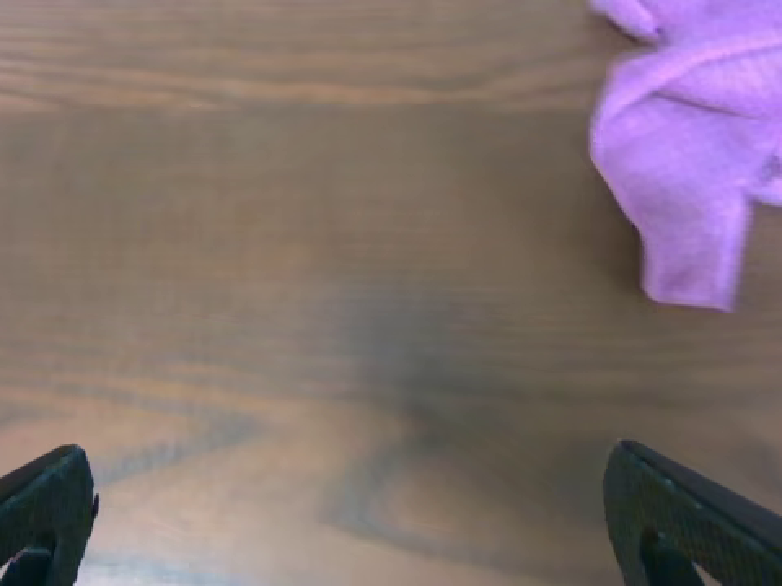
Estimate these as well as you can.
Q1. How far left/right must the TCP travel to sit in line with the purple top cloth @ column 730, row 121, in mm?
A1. 186 millimetres right.

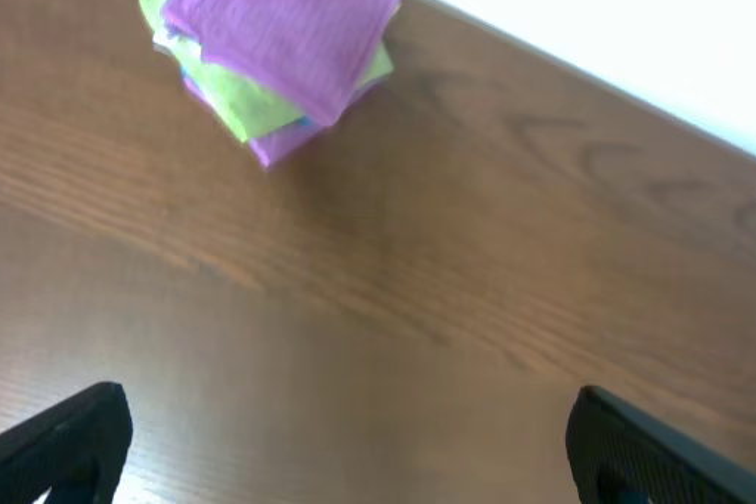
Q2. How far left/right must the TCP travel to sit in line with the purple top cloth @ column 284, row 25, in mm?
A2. 42 millimetres left.

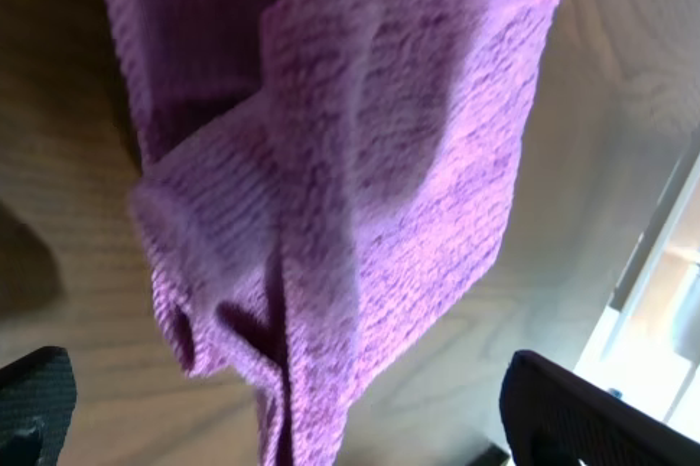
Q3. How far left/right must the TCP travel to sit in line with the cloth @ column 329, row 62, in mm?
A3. 8 millimetres right.

